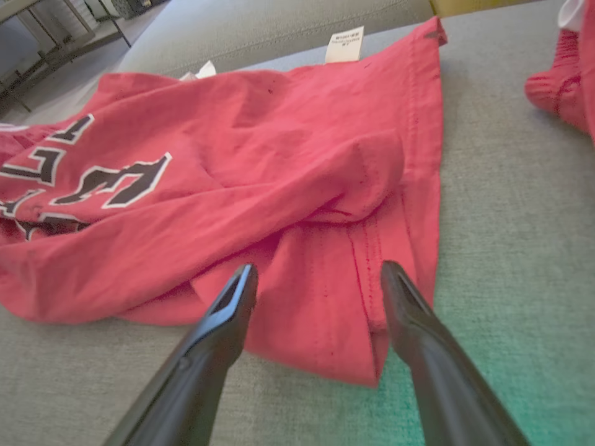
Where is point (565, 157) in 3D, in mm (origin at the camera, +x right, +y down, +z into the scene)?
(116, -29, 126)

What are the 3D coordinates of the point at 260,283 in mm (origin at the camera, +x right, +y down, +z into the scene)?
(-14, 23, 116)

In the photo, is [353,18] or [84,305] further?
[353,18]

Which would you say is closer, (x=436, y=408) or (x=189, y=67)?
(x=436, y=408)

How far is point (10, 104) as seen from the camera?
208.5 centimetres

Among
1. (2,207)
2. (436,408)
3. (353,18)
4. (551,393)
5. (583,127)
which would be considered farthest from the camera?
(353,18)

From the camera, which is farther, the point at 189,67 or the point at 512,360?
the point at 189,67

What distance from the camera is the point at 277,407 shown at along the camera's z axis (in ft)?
0.336

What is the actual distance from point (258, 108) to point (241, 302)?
147 mm

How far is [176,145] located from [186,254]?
85mm

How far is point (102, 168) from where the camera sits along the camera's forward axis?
198 mm

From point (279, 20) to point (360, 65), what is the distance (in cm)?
33.3

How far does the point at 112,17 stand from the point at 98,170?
3.584m

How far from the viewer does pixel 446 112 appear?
16.7 cm

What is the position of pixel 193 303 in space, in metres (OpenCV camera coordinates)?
(-0.042, 0.033, 0.123)

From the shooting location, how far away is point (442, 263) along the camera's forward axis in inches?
4.49

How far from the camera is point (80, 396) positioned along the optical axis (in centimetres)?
12.9

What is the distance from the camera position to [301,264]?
11.9 centimetres

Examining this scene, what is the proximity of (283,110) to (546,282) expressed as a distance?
0.167m

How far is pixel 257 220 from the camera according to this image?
0.119 meters

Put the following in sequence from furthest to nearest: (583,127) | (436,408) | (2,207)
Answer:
(2,207) > (583,127) > (436,408)

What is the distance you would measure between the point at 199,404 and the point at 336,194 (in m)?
0.087

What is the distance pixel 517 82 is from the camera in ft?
0.547
